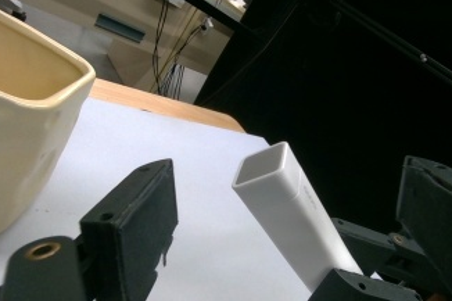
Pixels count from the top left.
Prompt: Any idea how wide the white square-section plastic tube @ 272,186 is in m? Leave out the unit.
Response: 0.023

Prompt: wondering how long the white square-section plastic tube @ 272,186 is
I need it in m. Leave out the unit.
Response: 0.056

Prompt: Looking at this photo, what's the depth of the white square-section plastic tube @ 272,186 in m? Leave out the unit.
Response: 0.103

